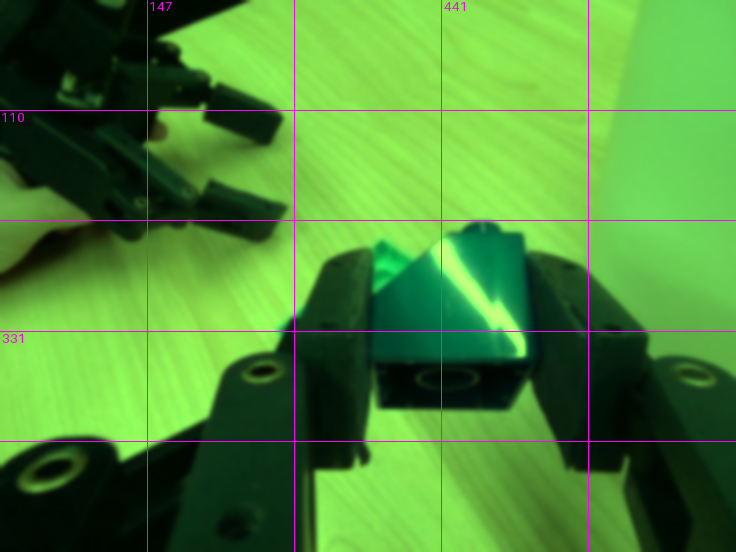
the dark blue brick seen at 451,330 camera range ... 97 mm
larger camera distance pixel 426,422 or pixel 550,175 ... pixel 550,175
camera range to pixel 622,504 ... 161 mm
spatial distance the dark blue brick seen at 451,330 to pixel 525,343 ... 14 mm
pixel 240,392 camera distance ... 68 mm
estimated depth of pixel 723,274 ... 111 mm
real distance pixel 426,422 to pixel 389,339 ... 104 mm
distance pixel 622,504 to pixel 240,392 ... 151 mm
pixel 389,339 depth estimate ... 98 mm
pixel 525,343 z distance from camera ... 94 mm
